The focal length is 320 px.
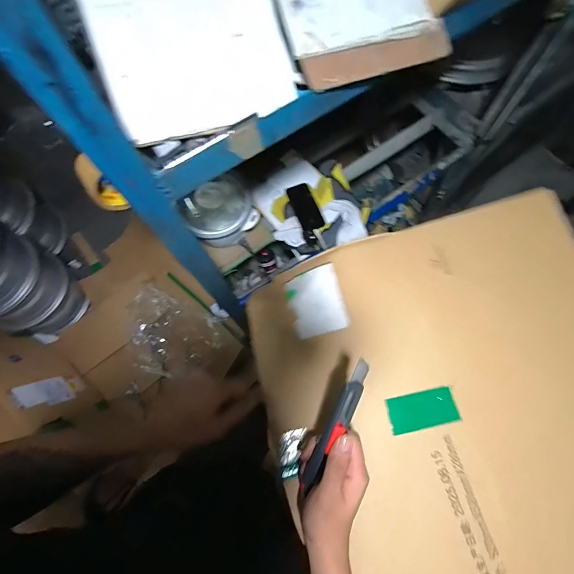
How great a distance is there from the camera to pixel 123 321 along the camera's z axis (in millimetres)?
1623

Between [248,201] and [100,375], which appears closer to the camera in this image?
[248,201]

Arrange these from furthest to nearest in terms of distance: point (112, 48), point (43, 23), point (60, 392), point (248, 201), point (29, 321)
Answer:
1. point (29, 321)
2. point (60, 392)
3. point (248, 201)
4. point (112, 48)
5. point (43, 23)

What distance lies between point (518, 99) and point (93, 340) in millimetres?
2012

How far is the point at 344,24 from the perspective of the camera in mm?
427

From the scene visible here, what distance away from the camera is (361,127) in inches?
43.89

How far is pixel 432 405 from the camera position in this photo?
42.2 cm

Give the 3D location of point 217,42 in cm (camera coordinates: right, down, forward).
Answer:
(-8.9, -31.3, 41.5)

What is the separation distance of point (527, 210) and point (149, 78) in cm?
55.8

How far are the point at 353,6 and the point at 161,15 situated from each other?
24.8cm

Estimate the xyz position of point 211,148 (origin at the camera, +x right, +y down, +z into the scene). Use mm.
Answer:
(-95, -174, 406)

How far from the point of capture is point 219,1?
1.311 feet

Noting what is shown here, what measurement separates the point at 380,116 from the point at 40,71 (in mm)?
1111

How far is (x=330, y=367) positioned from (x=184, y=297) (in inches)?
46.91

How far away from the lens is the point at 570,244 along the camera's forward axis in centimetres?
46.0

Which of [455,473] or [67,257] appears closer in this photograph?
[455,473]

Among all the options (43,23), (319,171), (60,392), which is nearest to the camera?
(43,23)

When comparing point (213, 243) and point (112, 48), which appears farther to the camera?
point (213, 243)

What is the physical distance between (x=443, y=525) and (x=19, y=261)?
163.2 centimetres

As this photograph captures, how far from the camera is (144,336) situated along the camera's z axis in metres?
1.504

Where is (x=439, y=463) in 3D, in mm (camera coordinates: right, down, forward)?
(199, 231, 402)

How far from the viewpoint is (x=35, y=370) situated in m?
1.599

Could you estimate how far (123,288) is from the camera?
167.3cm
